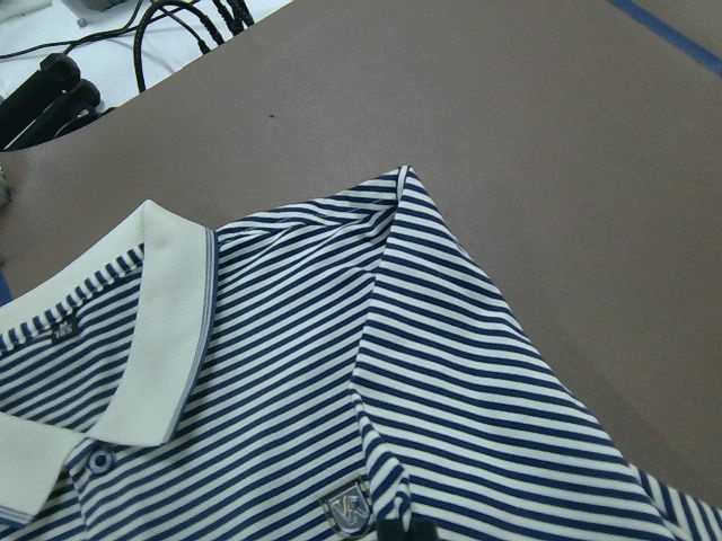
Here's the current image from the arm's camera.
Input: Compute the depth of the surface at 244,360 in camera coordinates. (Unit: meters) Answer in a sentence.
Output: The distance between the lens and the surface at 244,360 is 0.255 meters.
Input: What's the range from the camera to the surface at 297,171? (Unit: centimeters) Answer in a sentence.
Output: From the lens, the surface at 297,171 is about 30.3 centimeters away.
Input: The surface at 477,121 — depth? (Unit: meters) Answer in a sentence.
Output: From the viewpoint of this photo, the surface at 477,121 is 0.299 meters away.
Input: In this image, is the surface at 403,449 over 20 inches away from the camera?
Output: no
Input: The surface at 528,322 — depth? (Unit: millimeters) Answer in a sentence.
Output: Along the camera's viewing axis, the surface at 528,322 is 246 millimeters out.
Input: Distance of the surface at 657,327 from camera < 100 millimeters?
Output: no
